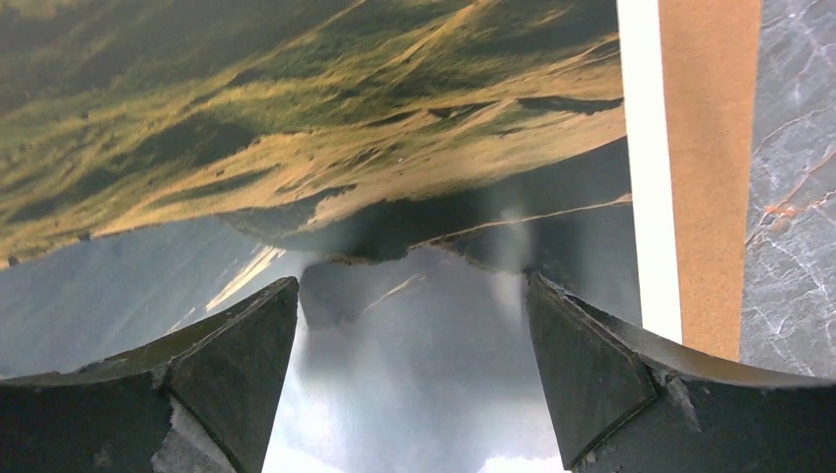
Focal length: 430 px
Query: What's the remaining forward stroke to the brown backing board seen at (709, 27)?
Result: 6.8 centimetres
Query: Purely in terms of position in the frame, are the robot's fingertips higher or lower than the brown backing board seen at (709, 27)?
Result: lower
